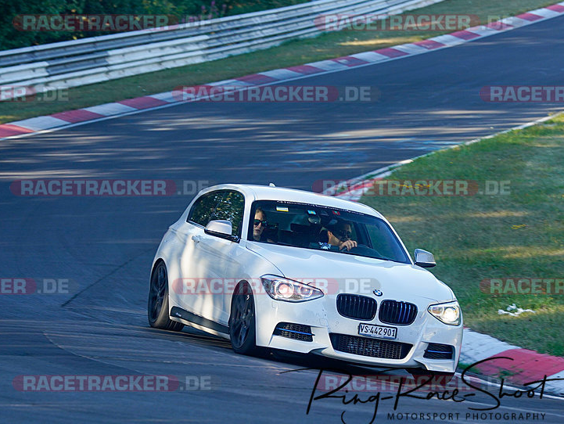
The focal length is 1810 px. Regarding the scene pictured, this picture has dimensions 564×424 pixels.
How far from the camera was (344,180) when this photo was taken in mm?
33162

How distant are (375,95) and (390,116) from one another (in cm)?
370

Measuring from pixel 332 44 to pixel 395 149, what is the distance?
22528 mm

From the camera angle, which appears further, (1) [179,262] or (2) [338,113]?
(2) [338,113]

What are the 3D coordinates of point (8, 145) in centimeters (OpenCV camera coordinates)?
(-559, -137, 3712)

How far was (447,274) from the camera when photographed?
23624 millimetres

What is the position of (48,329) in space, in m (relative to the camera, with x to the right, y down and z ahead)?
(-2.19, 1.10, 17.02)

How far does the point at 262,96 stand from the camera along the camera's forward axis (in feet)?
153

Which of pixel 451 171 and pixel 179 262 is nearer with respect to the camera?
pixel 179 262

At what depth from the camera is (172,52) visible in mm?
54629

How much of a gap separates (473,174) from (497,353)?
1544cm

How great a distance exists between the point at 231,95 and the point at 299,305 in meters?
32.1

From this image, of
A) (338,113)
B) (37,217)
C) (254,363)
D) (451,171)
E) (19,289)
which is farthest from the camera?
(338,113)

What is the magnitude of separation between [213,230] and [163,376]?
380cm

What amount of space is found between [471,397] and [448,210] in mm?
15042

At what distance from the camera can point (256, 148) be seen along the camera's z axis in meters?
37.2

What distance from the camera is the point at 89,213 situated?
1143 inches

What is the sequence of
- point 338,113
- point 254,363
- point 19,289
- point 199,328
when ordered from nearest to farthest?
point 254,363 < point 199,328 < point 19,289 < point 338,113

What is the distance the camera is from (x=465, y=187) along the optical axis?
31.9m

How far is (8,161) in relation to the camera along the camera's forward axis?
34.4 metres

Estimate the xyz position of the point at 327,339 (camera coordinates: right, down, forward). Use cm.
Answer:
(37, 104, 1483)

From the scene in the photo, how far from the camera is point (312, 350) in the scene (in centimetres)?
1481
